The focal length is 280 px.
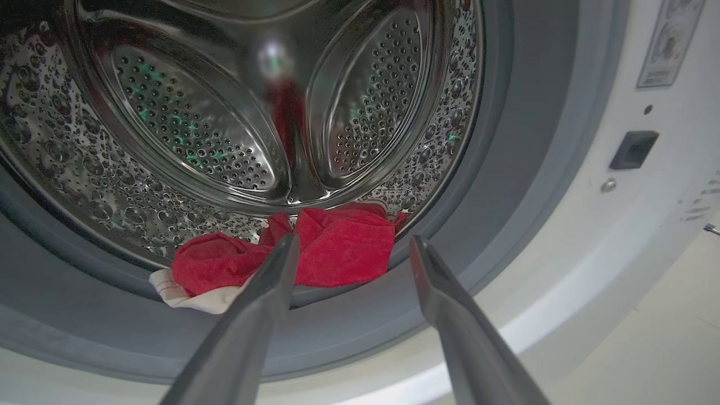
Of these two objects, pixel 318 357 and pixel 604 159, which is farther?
pixel 318 357

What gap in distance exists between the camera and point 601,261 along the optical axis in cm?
15.2

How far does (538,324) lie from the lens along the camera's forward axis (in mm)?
177

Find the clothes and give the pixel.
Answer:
(338,256)

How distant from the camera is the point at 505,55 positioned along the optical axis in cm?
11.2

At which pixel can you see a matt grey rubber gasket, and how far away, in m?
[517,139], 0.118 m

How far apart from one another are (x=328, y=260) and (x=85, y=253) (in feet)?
0.55

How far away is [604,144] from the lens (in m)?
0.11

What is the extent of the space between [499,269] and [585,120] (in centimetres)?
7.5

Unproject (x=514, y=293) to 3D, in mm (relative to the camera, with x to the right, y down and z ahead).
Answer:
(89, 56, 157)

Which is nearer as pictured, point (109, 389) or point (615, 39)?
point (615, 39)

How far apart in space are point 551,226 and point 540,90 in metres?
0.06

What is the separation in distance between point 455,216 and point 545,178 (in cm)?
5.7

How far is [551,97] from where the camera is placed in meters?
0.10

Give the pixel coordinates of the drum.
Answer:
(225, 139)

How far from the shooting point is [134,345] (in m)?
0.16

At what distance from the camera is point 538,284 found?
157 millimetres

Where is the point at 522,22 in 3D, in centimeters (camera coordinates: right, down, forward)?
(5.9, -6.3, 9.8)

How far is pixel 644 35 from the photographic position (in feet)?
0.28

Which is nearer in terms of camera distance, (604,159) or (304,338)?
(604,159)
